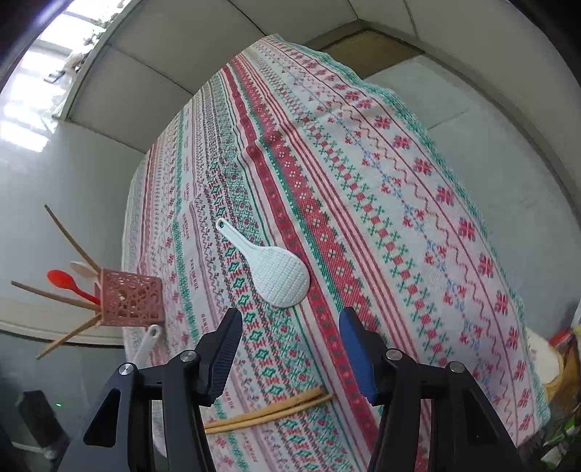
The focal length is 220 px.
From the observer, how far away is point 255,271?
0.642ft

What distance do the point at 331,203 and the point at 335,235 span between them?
0.091ft

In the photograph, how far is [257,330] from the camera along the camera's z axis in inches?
7.63

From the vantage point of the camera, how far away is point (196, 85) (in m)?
0.688

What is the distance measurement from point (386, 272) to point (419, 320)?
0.135 ft

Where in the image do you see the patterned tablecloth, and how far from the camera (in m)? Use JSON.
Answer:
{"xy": [363, 182], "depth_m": 0.164}

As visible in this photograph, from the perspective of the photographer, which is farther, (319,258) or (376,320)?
(319,258)

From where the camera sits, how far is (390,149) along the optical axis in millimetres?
155

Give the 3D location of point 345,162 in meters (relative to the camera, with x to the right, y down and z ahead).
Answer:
(0.046, -0.080, 0.176)

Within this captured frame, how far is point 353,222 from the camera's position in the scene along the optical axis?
165mm

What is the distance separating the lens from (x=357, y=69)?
1.877 ft

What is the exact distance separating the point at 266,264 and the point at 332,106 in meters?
0.171

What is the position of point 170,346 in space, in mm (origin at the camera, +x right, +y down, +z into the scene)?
(-174, 131, 266)

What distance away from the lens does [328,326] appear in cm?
16.2

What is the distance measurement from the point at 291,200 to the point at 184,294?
181mm

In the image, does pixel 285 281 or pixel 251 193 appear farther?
pixel 251 193

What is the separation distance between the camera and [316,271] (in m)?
0.175

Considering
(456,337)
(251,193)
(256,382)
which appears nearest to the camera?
(456,337)
